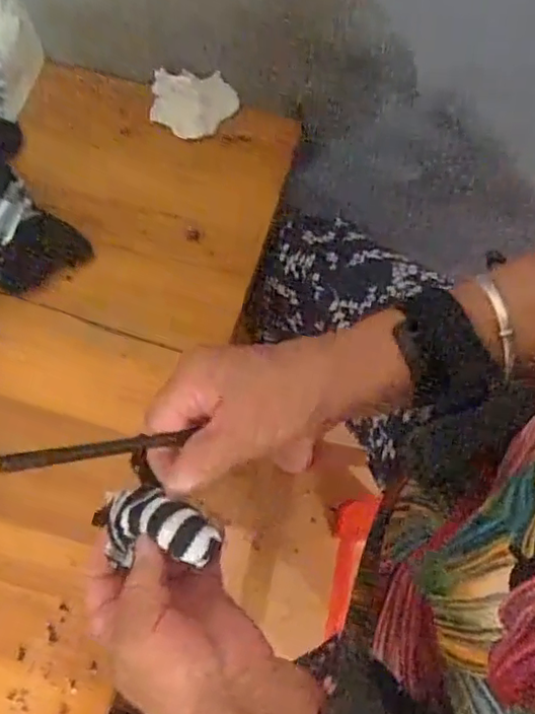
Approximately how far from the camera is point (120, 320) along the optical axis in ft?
1.773

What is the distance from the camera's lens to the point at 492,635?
0.247 m

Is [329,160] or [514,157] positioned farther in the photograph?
[329,160]

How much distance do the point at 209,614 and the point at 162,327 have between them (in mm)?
287

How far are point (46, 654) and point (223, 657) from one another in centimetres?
22.1

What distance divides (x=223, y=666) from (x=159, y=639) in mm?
32

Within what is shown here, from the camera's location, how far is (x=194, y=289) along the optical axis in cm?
55.6

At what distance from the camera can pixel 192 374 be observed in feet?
1.049

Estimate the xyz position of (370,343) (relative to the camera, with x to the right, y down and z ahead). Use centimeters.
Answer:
(5.1, -0.6, 31.6)

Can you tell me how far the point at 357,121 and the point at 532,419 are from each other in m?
0.400

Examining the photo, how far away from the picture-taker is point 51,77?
0.624 m

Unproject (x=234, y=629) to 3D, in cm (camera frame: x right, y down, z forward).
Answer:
(-1.6, 13.5, 30.1)

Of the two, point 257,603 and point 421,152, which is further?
point 257,603

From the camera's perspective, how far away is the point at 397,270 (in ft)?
1.739

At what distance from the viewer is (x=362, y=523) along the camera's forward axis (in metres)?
0.796

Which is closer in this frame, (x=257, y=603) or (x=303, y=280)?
(x=303, y=280)

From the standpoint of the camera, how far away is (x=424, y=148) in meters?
0.622

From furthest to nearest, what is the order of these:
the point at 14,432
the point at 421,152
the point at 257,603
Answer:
the point at 257,603 > the point at 421,152 > the point at 14,432

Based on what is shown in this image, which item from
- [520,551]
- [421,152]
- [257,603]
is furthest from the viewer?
[257,603]

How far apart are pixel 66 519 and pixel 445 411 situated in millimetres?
301

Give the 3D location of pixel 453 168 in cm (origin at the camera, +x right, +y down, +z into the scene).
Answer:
(18.0, -18.1, 63.2)

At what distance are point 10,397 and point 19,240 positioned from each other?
137 millimetres

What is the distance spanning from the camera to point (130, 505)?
1.046 feet
